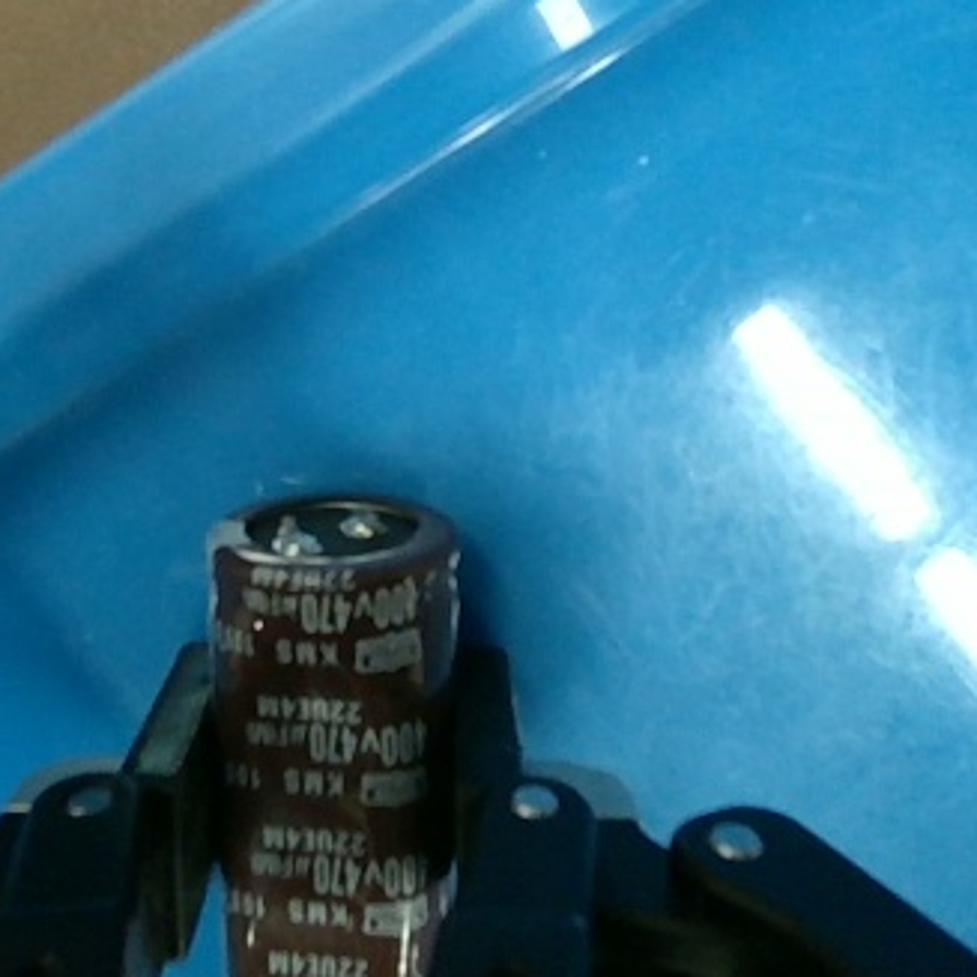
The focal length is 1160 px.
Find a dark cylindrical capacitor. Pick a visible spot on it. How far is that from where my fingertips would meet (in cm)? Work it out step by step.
Where the fingertips would meet: at (340, 755), depth ≈ 16.4 cm
Dark cylindrical capacitor: at (333, 590), depth ≈ 12.9 cm
Forward = object depth − fingertip depth = 12.9 − 16.4 = -3.5 cm
Right of the fingertips ≈ 0.1 cm
Down from the fingertips ≈ -3.2 cm
Straight-line distance = √(forward² + right² + down²) = √((-3.5)² + 0.1² + (-3.2)²) = 4.7 cm
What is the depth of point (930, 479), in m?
0.151
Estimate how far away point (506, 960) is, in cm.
8.7
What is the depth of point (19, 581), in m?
0.154
